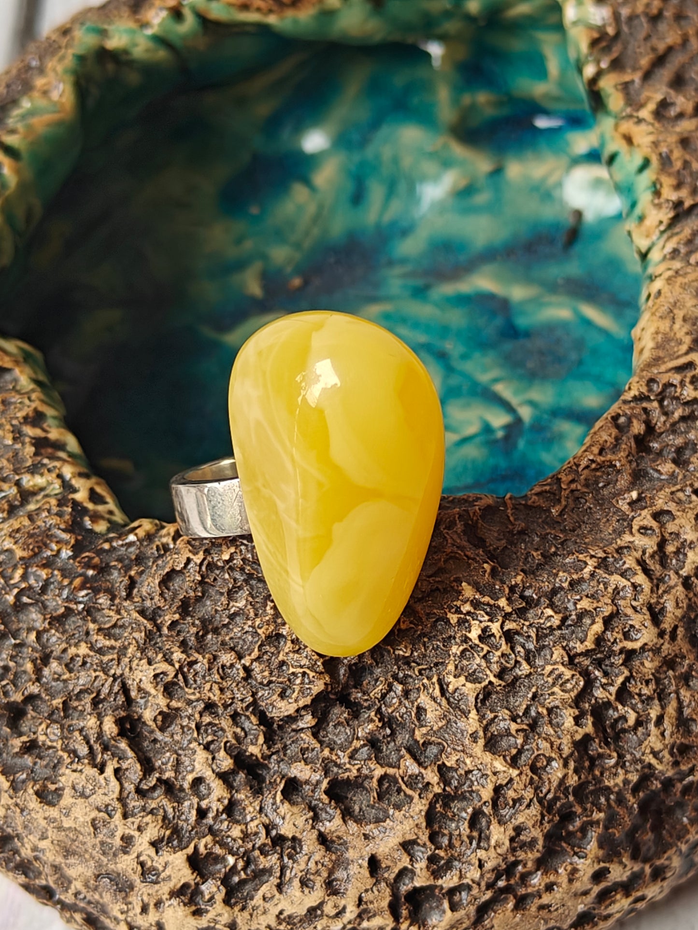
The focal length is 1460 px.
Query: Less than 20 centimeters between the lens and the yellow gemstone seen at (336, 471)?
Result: yes
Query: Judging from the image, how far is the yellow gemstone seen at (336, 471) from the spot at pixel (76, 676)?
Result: My estimate is 37 millimeters.
